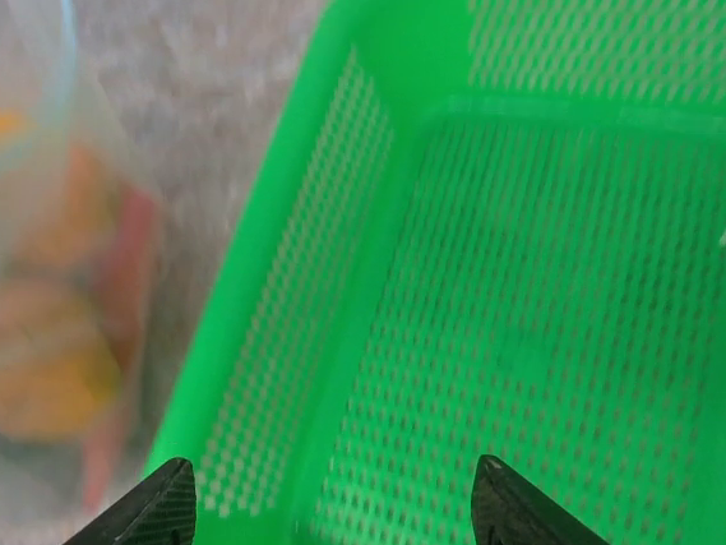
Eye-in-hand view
Operator: how far left-right is the green basket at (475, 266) relative to the hand
Robot: 3.3 inches right
